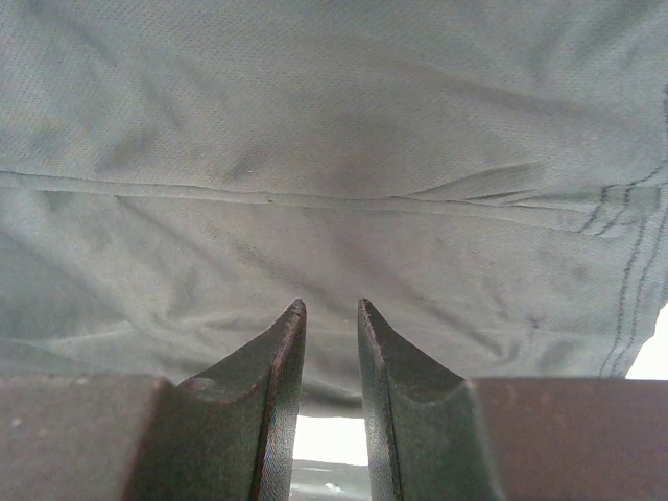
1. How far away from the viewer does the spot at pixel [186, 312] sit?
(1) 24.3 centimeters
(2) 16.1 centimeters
1
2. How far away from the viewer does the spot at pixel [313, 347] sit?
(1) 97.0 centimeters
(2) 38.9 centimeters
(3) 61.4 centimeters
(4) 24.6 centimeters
4
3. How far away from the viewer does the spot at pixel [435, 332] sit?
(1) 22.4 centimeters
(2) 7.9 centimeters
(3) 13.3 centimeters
1
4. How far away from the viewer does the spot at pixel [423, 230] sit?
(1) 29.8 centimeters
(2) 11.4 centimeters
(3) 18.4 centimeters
3
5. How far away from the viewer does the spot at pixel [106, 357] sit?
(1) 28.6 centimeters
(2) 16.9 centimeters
1
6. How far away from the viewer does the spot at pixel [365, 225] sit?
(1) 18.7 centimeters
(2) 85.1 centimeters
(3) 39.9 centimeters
1
